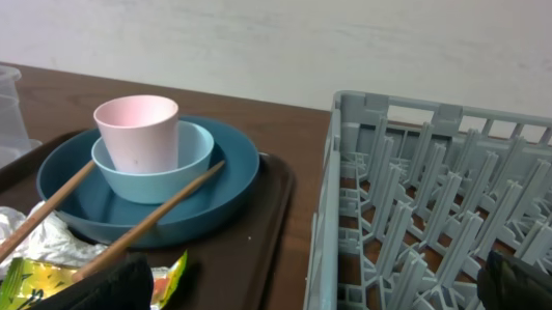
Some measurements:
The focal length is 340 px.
**Question:** Suppose the lens faces north horizontally: is the dishwasher rack at (479, 222) more to the west or east of the image centre?
**Answer:** east

**Question:** To place a caption next to the pink cup at (137, 129) outside the gap between the pink cup at (137, 129) and the gripper, should it sit to the right or left of the pink cup at (137, 129)?
**Answer:** left

**Question:** With the camera's leftward direction counted as positive, is the sideways correction the gripper needs to line up with the pink cup at (137, 129) positive or negative?
**Answer:** positive

